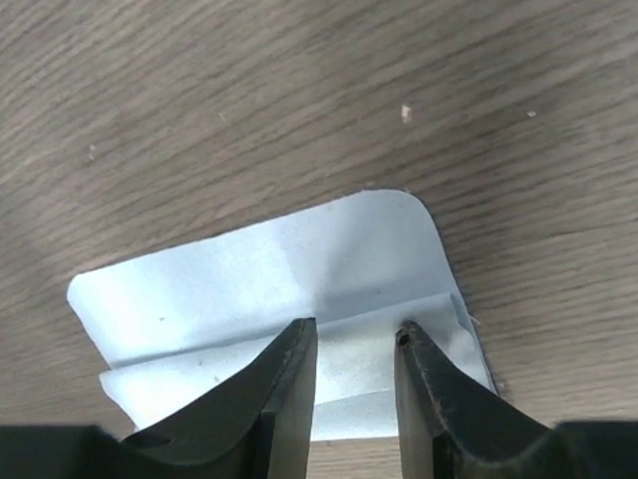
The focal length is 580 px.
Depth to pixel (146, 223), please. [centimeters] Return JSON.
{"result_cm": 17.2}
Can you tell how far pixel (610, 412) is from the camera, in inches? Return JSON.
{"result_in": 5.3}
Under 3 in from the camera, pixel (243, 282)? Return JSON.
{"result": false}
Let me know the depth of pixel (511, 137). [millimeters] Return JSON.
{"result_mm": 118}
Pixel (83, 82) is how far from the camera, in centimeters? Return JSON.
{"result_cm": 15.9}
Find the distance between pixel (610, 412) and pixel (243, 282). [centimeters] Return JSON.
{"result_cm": 10.3}
